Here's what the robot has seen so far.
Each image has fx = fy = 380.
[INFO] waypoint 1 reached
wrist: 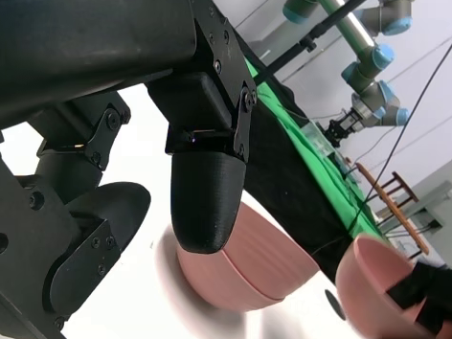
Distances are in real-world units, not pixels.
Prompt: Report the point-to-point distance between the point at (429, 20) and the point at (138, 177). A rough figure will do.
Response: 2.3 metres.

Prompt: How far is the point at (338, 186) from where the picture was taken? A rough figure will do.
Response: 1.1 metres.

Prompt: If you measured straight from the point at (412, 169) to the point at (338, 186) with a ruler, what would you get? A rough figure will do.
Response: 1.4 metres.

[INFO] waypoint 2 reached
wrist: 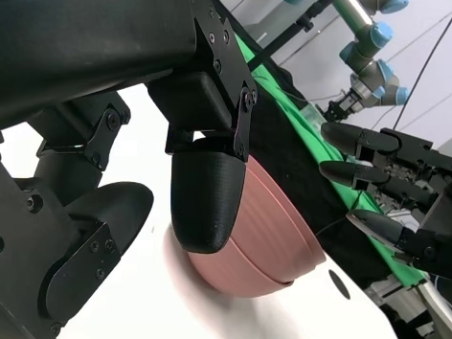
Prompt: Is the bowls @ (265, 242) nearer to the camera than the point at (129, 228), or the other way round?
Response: The point at (129, 228).

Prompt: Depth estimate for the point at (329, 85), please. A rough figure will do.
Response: 2.1 metres.

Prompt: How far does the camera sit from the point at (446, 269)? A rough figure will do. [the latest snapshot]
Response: 0.3 metres.

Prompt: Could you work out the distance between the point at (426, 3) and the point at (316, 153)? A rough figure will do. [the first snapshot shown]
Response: 1.5 metres.

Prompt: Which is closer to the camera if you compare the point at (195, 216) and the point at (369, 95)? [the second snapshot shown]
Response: The point at (195, 216).

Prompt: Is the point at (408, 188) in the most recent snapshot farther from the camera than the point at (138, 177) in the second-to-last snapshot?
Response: No.

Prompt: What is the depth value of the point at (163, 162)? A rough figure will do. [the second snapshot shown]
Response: 0.4 metres.

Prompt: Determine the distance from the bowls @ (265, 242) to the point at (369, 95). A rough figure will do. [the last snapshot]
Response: 1.3 metres.

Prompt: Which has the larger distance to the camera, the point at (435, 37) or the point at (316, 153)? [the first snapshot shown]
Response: The point at (435, 37).

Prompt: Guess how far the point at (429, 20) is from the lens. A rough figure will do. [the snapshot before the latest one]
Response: 2.1 metres.

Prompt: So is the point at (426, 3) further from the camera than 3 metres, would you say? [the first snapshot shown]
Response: No.

